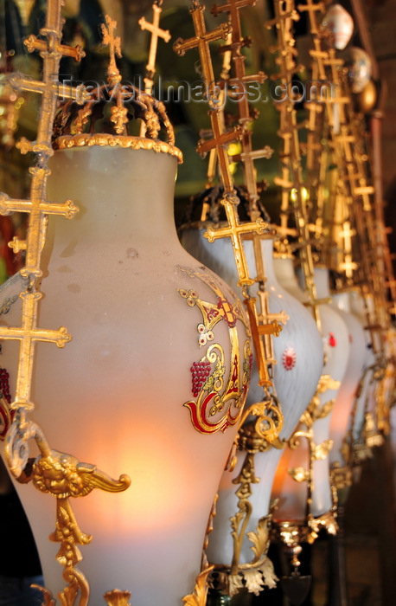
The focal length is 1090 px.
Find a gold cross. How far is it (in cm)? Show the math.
Pixel: (236, 236)
Endpoints: (227, 194), (245, 286)
Span in the image = sqrt((245 - 227)^2 + (286 - 194)^2) = 94 px
True span: about 11.7 cm
Distance from the camera = focal length * true span / span in the image = 1090 * 11.7 / 94 = 135.7 cm
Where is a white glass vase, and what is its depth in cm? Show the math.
Pixel: (286, 385)
Endpoints: (250, 559), (271, 240)
Span in the image = sqrt((271 - 250)^2 + (559 - 240)^2) = 320 px
True span: about 47.0 cm
Distance from the camera = focal length * true span / span in the image = 1090 * 47.0 / 320 = 160.1 cm
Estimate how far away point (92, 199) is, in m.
1.25
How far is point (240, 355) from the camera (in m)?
1.24
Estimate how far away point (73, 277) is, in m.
1.18
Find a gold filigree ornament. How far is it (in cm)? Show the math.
Pixel: (212, 365)
Endpoints: (207, 275), (220, 429)
Span in the image = sqrt((220 - 207)^2 + (429 - 275)^2) = 155 px
True span: about 17.0 cm
Distance from the camera = focal length * true span / span in the image = 1090 * 17.0 / 155 = 119.5 cm
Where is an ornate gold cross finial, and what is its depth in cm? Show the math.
Pixel: (112, 48)
Endpoints: (107, 15), (115, 82)
Span in the image = sqrt((115 - 107)^2 + (82 - 15)^2) = 67 px
True span: about 8.0 cm
Distance from the camera = focal length * true span / span in the image = 1090 * 8.0 / 67 = 130.1 cm
